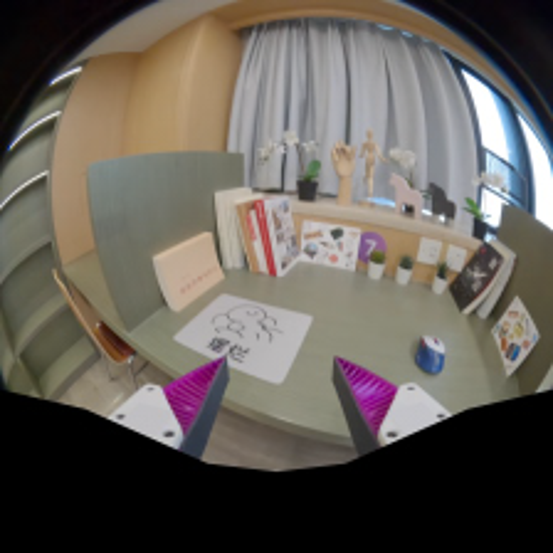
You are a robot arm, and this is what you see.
Q1. What's the camera's distance to the mouse at pixel [430, 356]?
A1. Estimated at 12.8 inches.

Q2. Work out how far point [104, 188] is from the camera's viewpoint.
A2. 11.3 inches or so.

Q3. Compared with point [413, 418], is the patterned sheet at pixel [245, 327] closer to the camera?
A3. No

Q4. Who's closer to the camera, point [134, 280] or point [304, 260]?
A4. The closer one is point [134, 280].

